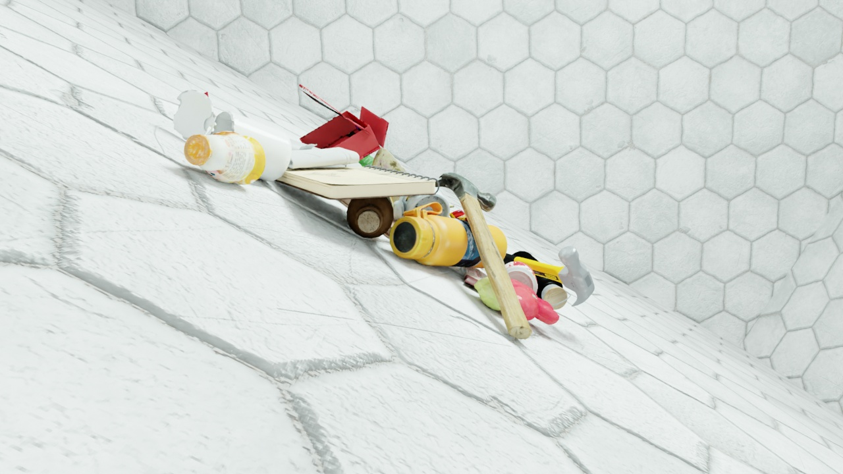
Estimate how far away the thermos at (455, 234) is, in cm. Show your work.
Edges: (394, 222), (504, 256)
Actual size parallel to the image plane ≈ 18.0 cm
Apparent size = √((504 - 394)² + (256 - 222)²) = 115 px
Focal length ≈ 600 px
Depth = focal length · actual size / apparent size = 600 · 18.0 / 115 = 93.9 cm
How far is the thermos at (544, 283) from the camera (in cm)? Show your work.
Edges: (513, 254), (565, 305)
Actual size parallel to the image plane ≈ 13.9 cm
Apparent size = √((565 - 513)² + (305 - 254)²) = 73 px
Depth = focal length · actual size / apparent size = 600 · 13.9 / 73 = 114.2 cm
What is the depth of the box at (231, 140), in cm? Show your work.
Edges: (175, 113), (281, 176)
Actual size parallel to the image plane ≈ 17.5 cm
Apparent size = √((281 - 175)² + (176 - 113)²) = 123 px
Depth = focal length · actual size / apparent size = 600 · 17.5 / 123 = 85.4 cm
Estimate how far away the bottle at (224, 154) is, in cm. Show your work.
Edges: (184, 152), (265, 161)
Actual size parallel to the image plane ≈ 9.9 cm
Apparent size = √((265 - 184)² + (161 - 152)²) = 81 px
Depth = focal length · actual size / apparent size = 600 · 9.9 / 81 = 73.3 cm
